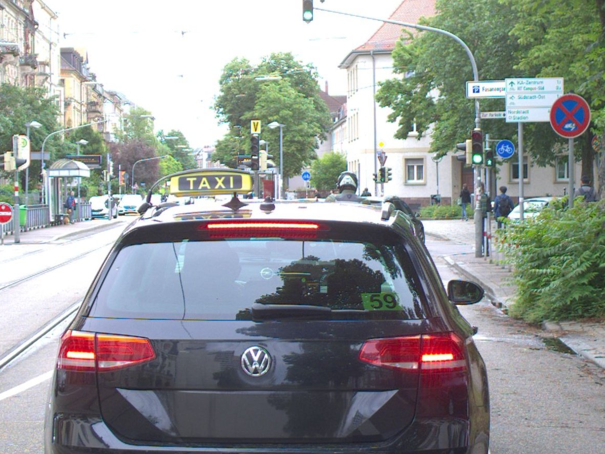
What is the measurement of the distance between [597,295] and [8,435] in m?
11.5

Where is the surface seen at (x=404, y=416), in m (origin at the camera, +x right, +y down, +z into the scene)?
(0.37, 0.68, 6.38)

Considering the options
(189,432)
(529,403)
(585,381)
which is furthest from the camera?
(585,381)

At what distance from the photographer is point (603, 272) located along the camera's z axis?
2181 centimetres

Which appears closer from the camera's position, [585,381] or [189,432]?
[189,432]

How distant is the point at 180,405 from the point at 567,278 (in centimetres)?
1656

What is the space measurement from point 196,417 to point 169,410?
4.5 inches

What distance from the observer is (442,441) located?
6.34 metres

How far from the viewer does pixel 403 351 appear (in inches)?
251

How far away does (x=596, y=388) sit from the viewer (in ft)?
48.3

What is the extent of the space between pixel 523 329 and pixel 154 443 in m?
15.1

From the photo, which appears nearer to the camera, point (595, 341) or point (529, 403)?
point (529, 403)

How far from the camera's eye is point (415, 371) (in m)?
6.43

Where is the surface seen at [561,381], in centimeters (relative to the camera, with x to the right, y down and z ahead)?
(223, 132, 1526)

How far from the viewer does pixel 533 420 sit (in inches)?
488

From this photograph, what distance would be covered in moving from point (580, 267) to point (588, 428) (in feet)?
31.5

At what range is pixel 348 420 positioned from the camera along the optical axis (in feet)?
20.8

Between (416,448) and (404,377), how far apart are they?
26cm

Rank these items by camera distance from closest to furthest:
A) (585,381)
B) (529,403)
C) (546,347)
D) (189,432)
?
1. (189,432)
2. (529,403)
3. (585,381)
4. (546,347)

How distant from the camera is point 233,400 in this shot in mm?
6369

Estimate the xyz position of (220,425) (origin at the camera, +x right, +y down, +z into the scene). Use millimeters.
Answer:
(-297, 712, 6385)

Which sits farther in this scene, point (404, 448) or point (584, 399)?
point (584, 399)

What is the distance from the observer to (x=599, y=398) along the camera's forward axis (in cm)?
1398
